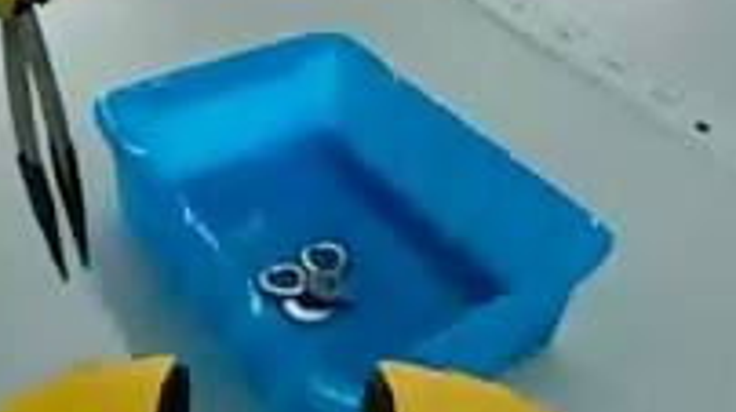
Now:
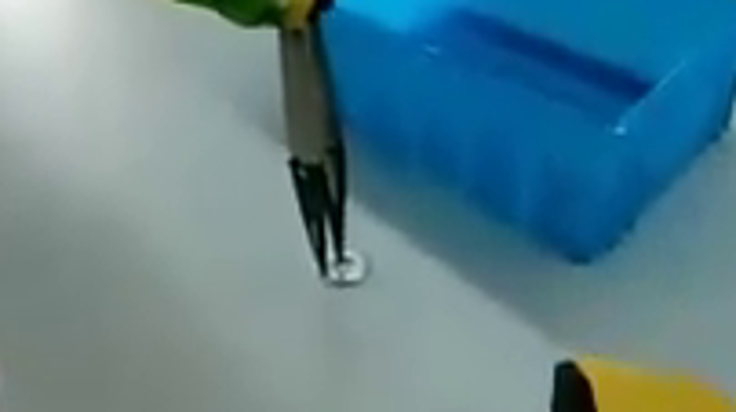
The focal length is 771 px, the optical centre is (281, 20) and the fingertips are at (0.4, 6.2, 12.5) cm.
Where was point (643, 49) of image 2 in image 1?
[485, 237]
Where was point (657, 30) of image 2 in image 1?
[503, 230]
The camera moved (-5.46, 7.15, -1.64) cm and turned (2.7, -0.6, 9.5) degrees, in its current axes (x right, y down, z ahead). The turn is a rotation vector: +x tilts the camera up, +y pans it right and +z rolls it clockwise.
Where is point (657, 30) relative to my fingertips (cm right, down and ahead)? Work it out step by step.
Match in image 1: (503, 230)
Lens distortion: large, but it has little effect on this depth
Without the rotation = (503, 230) rotated by (-2.7, 0.6, -9.5) degrees = (550, 229)
Disparity in y = 229 - 30 = 199 px
Pixels from centre = 229 - 20 = 209 px
Depth = (focal length * move down - pixels from centre * move ahead) / disparity = (771 * 7.15 - 209 * (-1.64)) / 199 = (5512.65 - (-342.76)) / 199 = 5855.41 / 199 = 29.4 cm
Right of the camera ~ 15.6 cm
Down from the camera ~ 0.4 cm
From the fingertips = (right, down, depth) - fingertips = (15.6, 0.4, 29.4) - (0.4, 6.2, 12.5) = (15.2, -5.8, 16.9) cm
Would closing now pinch that exact spot? no
